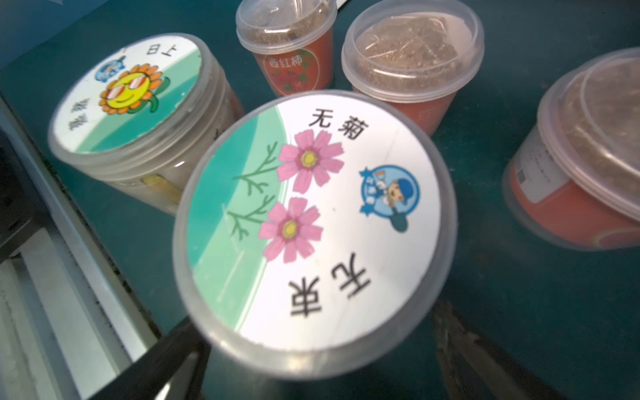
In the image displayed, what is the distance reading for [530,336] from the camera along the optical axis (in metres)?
0.114

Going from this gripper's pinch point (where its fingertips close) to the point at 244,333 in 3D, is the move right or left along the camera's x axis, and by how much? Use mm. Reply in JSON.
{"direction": "left", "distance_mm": 19}

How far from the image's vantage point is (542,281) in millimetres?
124

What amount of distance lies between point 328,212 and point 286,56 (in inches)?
5.95

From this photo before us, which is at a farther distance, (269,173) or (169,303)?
(169,303)

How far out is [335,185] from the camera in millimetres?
74

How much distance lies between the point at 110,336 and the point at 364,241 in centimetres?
18.8

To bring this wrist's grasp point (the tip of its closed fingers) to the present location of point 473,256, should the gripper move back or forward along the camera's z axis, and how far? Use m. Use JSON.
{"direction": "forward", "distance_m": 0.040}

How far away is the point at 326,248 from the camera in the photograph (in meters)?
0.063

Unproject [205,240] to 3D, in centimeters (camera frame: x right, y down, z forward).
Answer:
(-3.6, 1.5, 7.0)

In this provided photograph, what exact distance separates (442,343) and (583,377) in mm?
79

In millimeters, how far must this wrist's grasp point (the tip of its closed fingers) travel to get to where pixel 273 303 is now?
46

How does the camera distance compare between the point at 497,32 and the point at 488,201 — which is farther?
the point at 497,32

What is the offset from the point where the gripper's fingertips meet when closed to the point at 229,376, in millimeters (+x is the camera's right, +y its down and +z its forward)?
(-52, 48, 31)

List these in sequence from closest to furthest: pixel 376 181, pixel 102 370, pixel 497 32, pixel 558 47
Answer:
pixel 376 181 → pixel 102 370 → pixel 558 47 → pixel 497 32

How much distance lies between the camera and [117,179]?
0.108 m

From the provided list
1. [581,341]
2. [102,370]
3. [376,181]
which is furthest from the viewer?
[102,370]

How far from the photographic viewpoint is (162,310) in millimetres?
150

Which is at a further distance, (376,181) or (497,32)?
(497,32)

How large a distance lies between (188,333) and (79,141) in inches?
3.85

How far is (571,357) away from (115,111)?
24.6 centimetres

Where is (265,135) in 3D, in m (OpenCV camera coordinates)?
(-0.021, -0.020, 0.089)

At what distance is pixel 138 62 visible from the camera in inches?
4.95

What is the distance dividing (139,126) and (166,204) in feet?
0.164

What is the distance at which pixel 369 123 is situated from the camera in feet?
0.274

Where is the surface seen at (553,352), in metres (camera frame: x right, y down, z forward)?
(0.114, 0.074, 0.110)

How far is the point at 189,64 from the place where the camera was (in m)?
0.116
